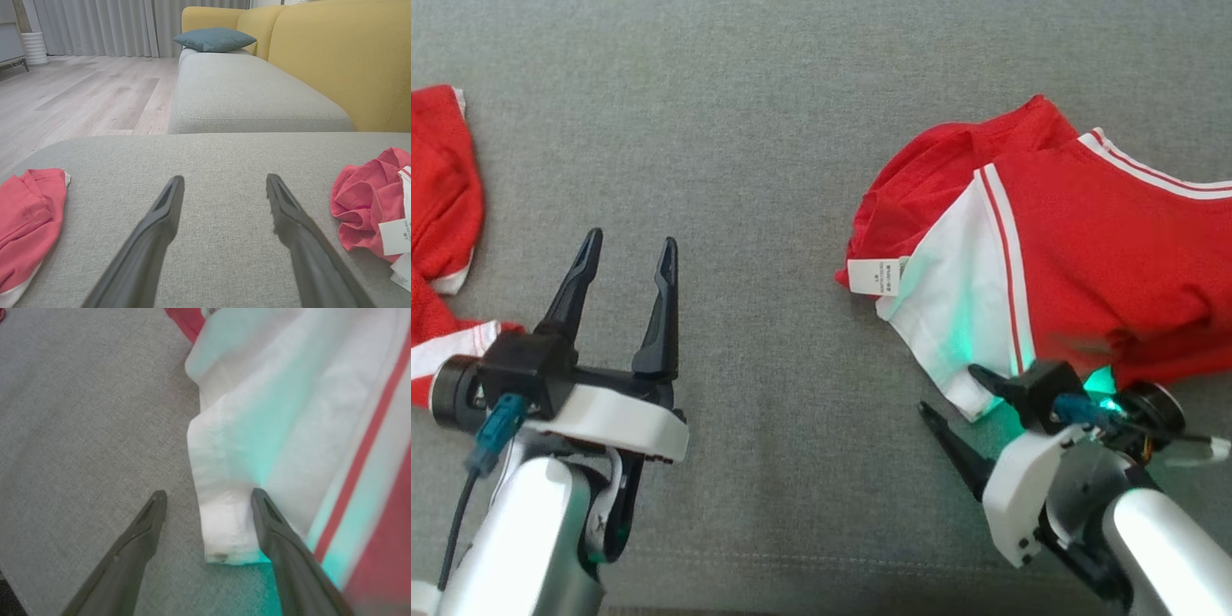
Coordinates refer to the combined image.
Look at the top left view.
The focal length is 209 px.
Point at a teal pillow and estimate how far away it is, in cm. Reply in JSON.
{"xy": [214, 39], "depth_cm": 148.6}
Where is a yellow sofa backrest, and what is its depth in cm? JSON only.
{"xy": [377, 64], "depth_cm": 59.4}
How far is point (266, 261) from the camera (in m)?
0.187
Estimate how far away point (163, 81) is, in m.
2.101
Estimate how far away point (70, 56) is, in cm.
298.6
